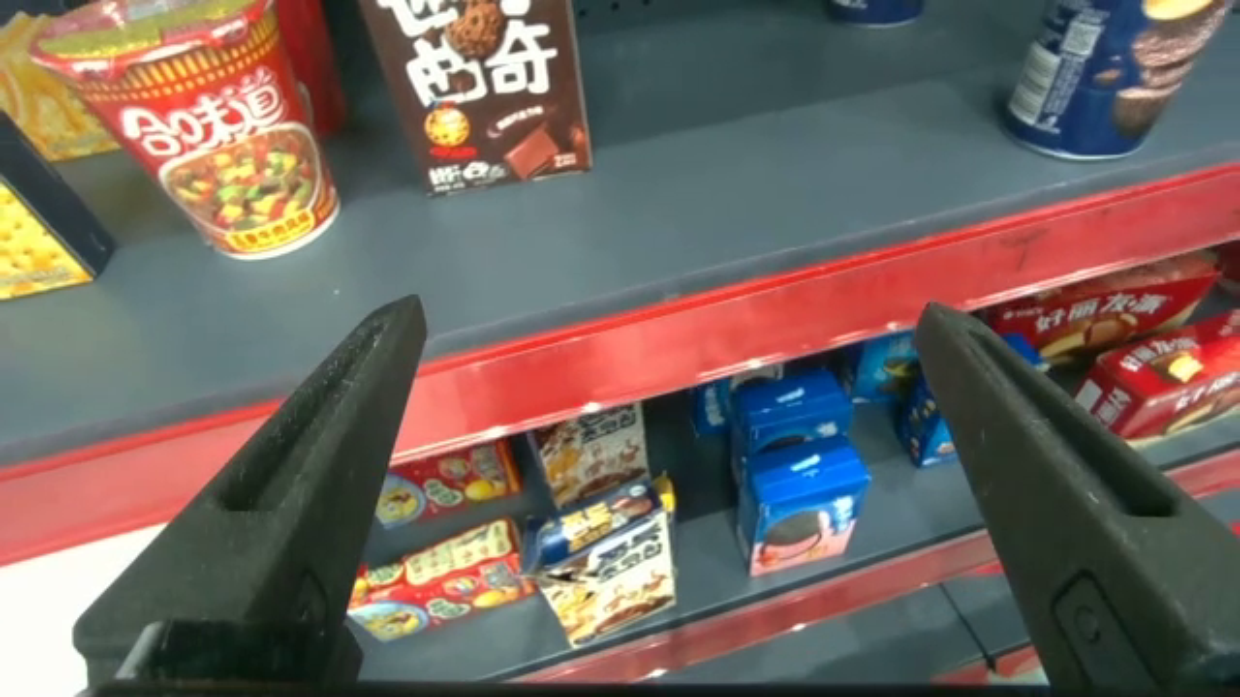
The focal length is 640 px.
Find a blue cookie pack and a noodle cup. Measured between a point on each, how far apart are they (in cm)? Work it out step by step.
Blue cookie pack: pixel (806, 481), depth: about 53.0 cm
Noodle cup: pixel (175, 64), depth: about 23.8 cm
Difference across the image: about 38.9 cm
Depth difference = 53.0 - 23.8 = 29.2 cm
Distance = sqrt(difference across the image^2 + depth difference^2) = sqrt(38.9^2 + 29.2^2) = 48.6 cm
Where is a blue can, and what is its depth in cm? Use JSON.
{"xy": [1116, 47], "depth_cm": 28.7}
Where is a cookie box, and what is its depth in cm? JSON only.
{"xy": [454, 579], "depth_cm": 53.6}
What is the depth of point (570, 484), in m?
0.610
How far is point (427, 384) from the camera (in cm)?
26.1
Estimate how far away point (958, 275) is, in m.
0.302
